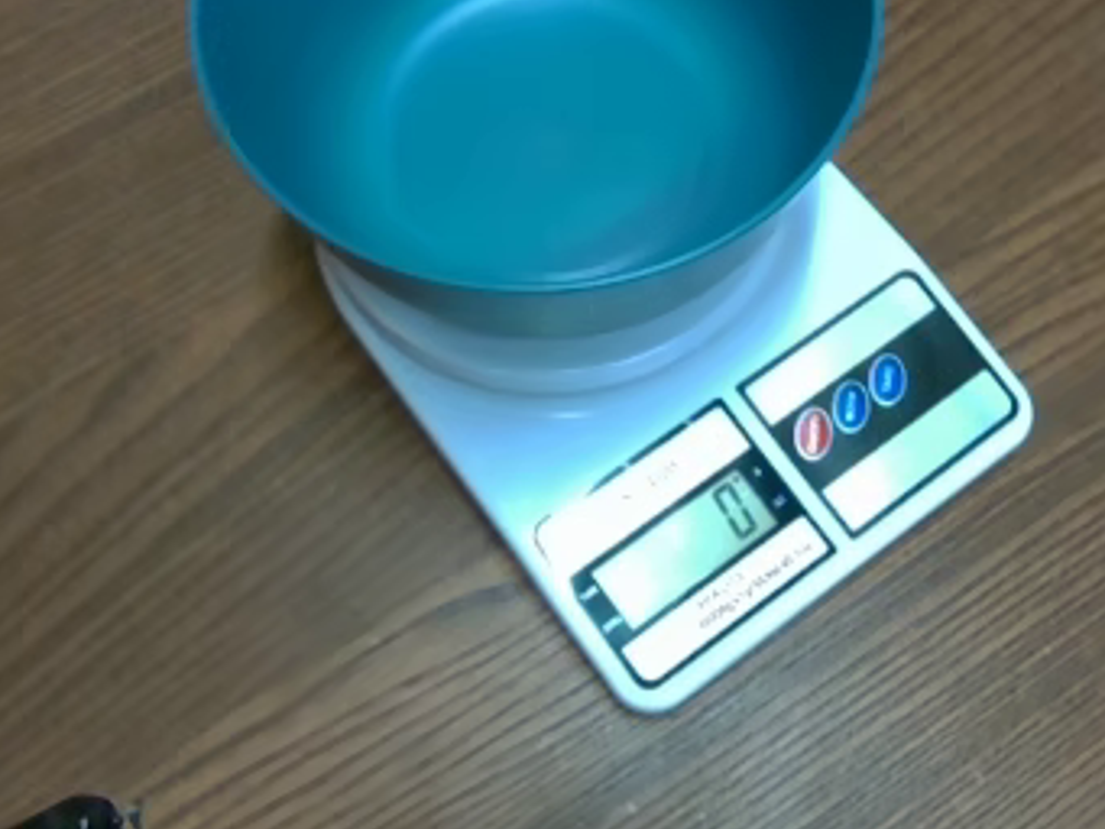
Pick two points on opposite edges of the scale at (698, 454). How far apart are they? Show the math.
Real size: about 14.9 cm
Edge pixels: (475, 495), (873, 211)
Size in the image = sqrt((873 - 475)^2 + (495 - 211)^2) = 489 px
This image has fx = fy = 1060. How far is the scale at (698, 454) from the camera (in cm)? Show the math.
Distance from the camera = focal length * real size / size in the image = 1060 * 14.9 / 489 = 32.3 cm
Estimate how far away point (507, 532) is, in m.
0.294
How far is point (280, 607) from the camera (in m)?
0.307
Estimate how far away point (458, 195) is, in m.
0.303
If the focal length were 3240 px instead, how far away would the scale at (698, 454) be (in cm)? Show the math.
Distance from the camera = focal length * real size / size in the image = 3240 * 14.9 / 489 = 98.7 cm
